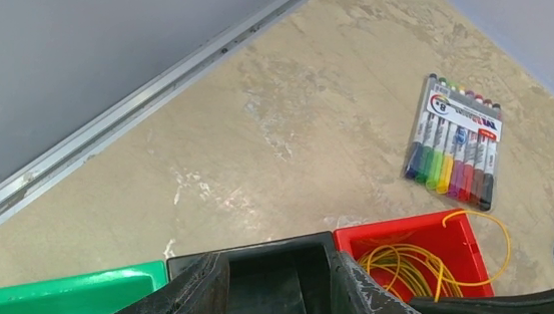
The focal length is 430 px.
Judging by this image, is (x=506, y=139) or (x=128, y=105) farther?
(x=506, y=139)

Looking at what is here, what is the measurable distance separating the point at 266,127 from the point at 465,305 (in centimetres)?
25.2

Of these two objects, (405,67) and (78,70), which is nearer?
(78,70)

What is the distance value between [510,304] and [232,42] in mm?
376

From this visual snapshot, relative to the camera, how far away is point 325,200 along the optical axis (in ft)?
1.353

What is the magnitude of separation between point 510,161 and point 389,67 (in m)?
0.176

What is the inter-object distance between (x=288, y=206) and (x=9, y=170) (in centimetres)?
25.0

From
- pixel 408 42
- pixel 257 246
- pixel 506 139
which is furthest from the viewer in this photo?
pixel 408 42

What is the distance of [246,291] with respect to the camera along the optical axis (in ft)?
1.178

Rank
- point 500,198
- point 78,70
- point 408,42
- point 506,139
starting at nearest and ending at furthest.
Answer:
point 78,70
point 500,198
point 506,139
point 408,42

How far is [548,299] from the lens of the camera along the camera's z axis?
225 mm

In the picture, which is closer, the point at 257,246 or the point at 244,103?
the point at 257,246

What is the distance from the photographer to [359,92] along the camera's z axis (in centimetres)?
47.5

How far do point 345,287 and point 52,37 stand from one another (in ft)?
1.047

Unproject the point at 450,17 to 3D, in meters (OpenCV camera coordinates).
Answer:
(0.225, -0.180, 0.558)

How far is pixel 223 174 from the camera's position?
0.403m

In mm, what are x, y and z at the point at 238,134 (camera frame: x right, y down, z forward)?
(-36, -21, 424)

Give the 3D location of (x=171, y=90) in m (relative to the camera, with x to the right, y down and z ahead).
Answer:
(-0.106, -0.066, 0.449)

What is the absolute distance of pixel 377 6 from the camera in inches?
21.17

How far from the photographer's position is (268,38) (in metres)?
0.481

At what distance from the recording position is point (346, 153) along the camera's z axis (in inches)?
17.30

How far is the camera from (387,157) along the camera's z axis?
448 mm

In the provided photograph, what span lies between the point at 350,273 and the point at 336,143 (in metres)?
0.332
